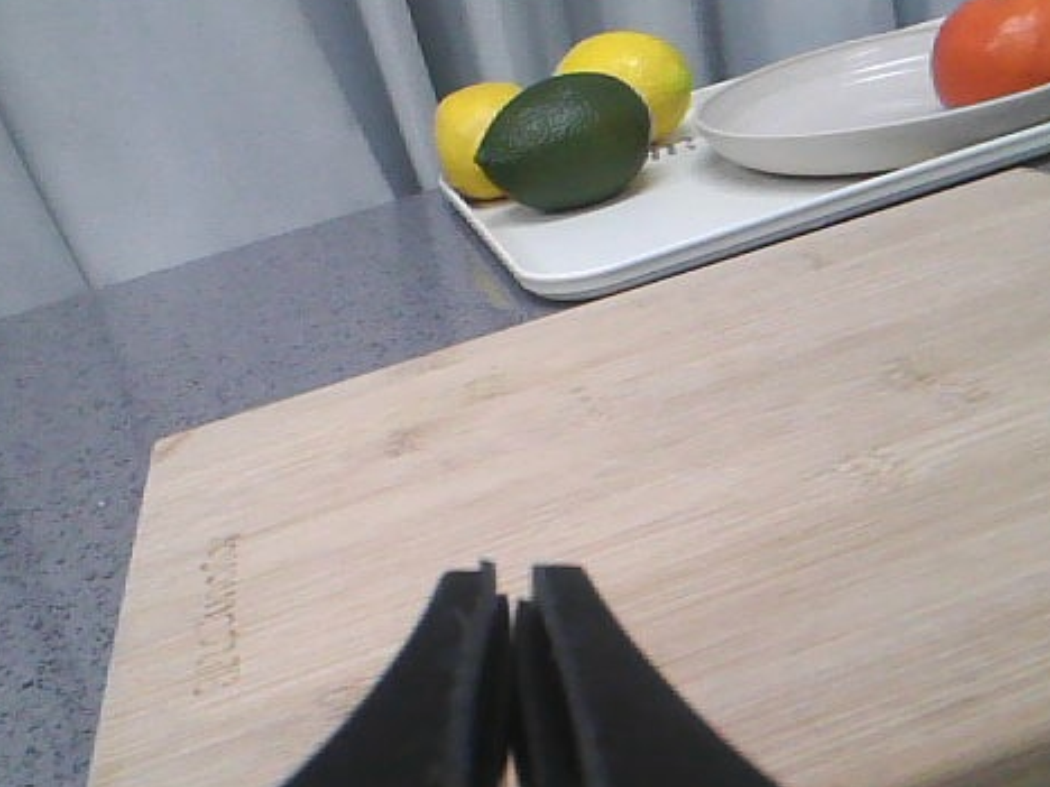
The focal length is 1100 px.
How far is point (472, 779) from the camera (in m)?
0.082
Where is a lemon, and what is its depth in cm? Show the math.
Pixel: (467, 113)
Endpoints: (463, 194), (480, 83)
Span in the image = √((480 - 463)² + (194 - 83)²) = 112 px
True span ≈ 6.1 cm
Depth = focal length × true span / span in the image = 1100 × 6.1 / 112 = 59.9 cm
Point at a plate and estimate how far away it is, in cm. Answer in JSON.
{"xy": [846, 108], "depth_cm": 60.0}
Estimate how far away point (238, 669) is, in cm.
24.0
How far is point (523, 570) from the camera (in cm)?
24.9
